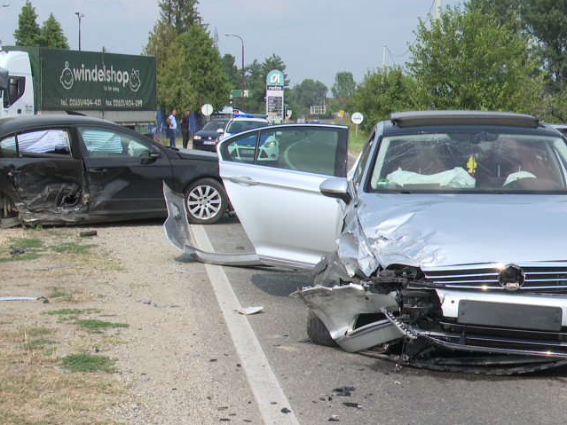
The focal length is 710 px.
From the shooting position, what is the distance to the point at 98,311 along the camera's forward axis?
19.4 feet

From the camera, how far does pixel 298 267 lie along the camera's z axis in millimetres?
6526

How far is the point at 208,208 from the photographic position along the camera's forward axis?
11.2 m

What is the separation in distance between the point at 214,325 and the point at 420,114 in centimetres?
255

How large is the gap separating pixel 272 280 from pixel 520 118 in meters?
2.93

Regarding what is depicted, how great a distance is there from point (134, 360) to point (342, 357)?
1391 millimetres

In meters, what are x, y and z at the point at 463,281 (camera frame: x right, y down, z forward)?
(1.03, 0.40, 4.10)

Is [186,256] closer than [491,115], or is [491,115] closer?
[491,115]

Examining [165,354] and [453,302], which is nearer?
[453,302]

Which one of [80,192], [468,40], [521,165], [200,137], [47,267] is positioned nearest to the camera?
[521,165]

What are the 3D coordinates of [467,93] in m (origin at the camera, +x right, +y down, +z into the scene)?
(4.58, -2.97, 17.91)

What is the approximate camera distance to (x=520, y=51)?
61.1ft

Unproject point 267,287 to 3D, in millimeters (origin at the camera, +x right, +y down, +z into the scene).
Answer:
(-158, 746, 7069)

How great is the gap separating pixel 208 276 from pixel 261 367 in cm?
299

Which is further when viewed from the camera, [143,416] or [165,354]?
[165,354]

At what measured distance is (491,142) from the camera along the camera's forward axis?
5.63 m

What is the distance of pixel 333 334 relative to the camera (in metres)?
4.65

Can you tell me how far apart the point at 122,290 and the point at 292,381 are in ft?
9.24

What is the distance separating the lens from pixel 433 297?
13.6 feet

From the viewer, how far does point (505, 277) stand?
13.4 feet

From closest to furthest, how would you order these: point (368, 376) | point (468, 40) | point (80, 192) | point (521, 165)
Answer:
1. point (368, 376)
2. point (521, 165)
3. point (80, 192)
4. point (468, 40)

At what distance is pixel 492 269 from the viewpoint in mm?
4076

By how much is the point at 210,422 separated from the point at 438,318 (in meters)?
1.43
